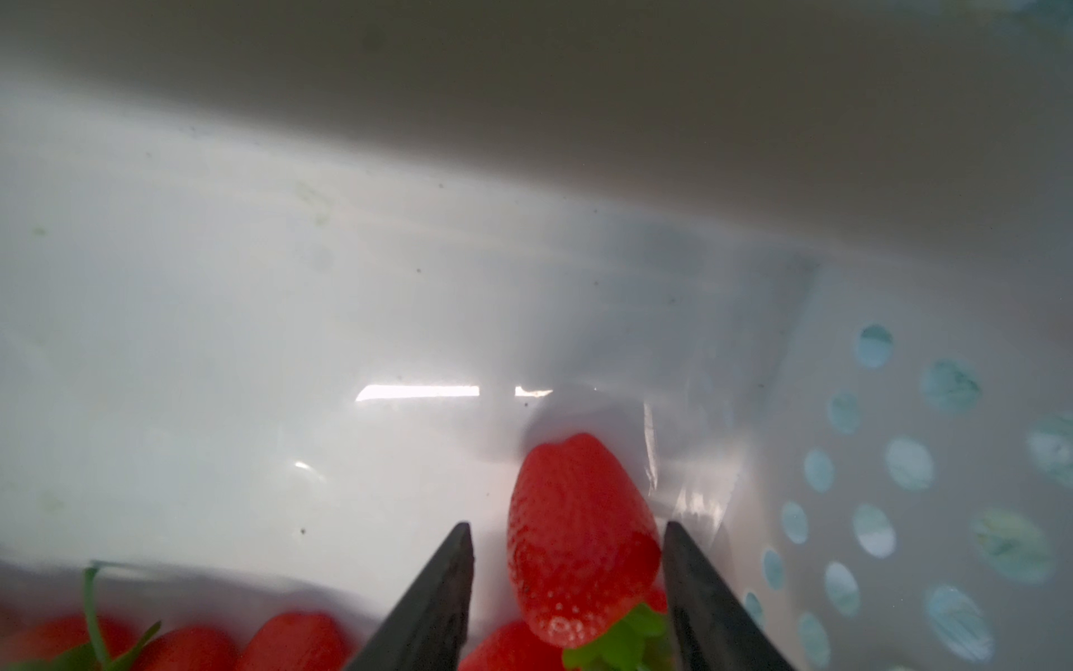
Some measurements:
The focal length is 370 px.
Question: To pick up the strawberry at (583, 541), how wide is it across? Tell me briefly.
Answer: The strawberry at (583, 541): about 0.036 m.

